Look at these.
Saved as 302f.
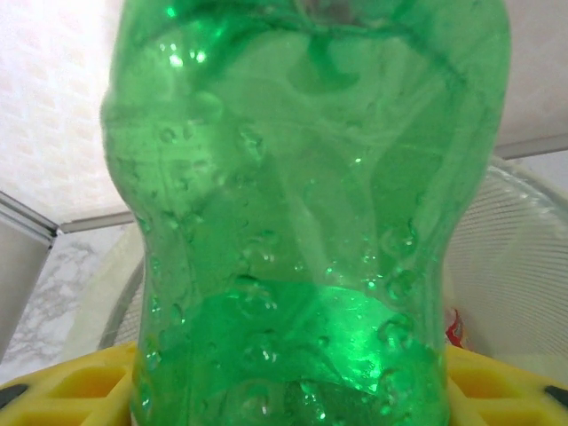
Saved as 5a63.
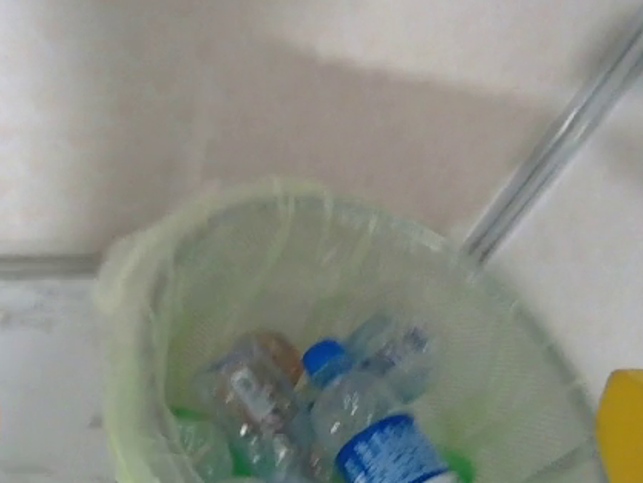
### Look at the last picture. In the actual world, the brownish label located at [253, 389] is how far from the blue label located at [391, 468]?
3.7 inches

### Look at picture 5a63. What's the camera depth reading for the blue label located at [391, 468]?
13.4 inches

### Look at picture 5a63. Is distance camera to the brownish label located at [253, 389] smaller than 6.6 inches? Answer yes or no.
no

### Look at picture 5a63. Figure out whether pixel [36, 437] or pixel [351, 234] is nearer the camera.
pixel [351, 234]

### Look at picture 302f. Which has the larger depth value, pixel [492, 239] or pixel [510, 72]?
pixel [510, 72]

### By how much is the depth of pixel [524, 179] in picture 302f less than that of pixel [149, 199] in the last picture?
18.3 inches

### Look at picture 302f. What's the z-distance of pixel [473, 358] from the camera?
2.9 inches

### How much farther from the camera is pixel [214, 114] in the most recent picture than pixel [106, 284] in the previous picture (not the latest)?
14.5 inches

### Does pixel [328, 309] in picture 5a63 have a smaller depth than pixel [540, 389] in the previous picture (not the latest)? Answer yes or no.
no

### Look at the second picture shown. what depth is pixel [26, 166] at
21.3 inches

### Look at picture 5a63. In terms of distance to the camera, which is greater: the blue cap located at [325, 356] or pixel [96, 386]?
pixel [96, 386]

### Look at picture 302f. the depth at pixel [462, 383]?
2.7 inches

